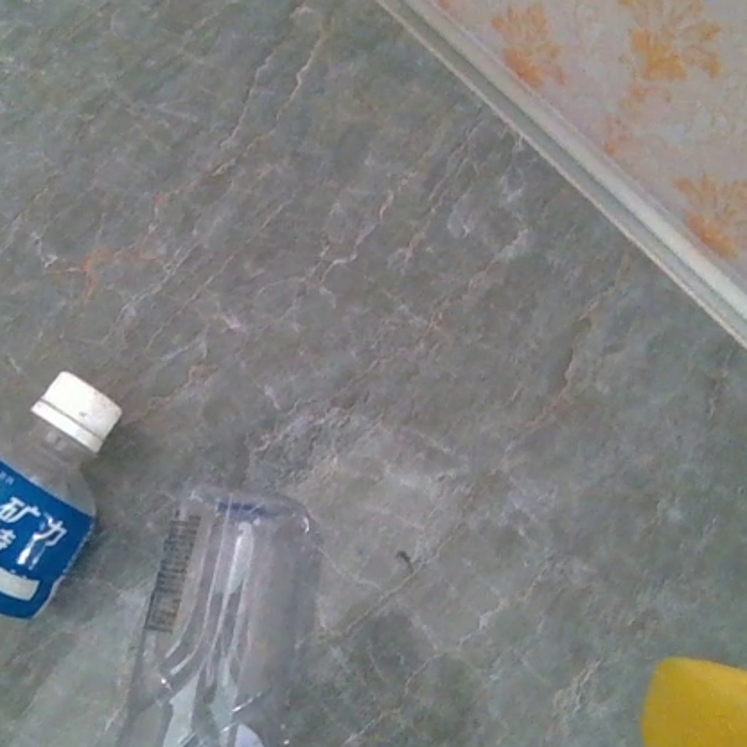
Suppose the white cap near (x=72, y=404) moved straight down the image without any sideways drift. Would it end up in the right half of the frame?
No.
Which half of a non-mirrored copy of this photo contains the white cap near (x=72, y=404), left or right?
Left.
